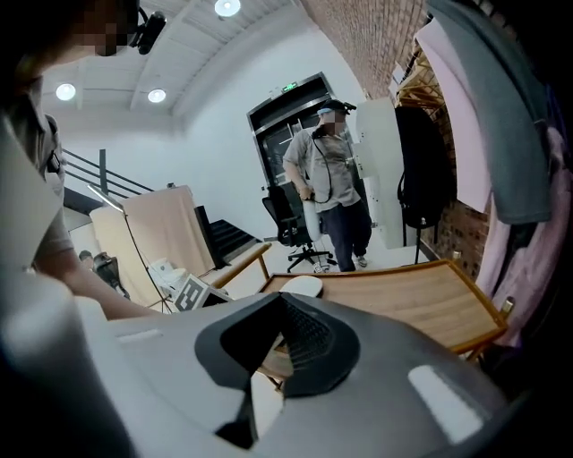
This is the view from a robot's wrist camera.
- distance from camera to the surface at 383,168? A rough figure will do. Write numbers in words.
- one hundred twenty-five centimetres
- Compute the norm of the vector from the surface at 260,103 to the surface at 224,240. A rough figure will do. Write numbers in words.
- three hundred twenty-five centimetres
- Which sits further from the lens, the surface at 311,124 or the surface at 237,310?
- the surface at 311,124
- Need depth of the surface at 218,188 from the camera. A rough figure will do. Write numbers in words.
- three hundred forty-four centimetres
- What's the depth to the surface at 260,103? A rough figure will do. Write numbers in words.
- two hundred thirty-two centimetres
